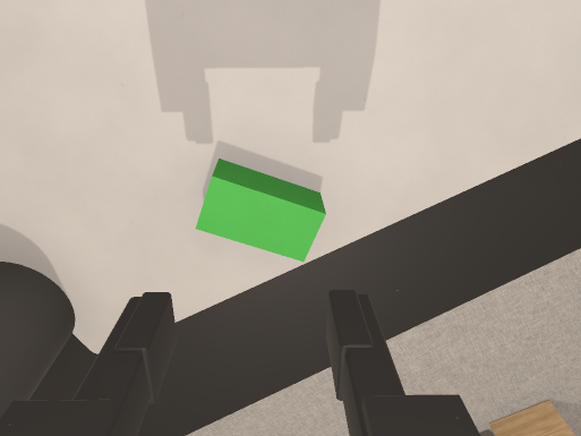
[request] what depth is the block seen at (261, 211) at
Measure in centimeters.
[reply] 22.0 cm
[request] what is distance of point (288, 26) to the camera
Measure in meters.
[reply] 0.206 m
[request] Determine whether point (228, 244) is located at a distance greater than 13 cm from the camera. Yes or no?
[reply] yes
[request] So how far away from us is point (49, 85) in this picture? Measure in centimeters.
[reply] 21.4 cm
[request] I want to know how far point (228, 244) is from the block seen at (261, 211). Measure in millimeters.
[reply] 55 mm
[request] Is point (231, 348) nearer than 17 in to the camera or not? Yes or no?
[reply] yes
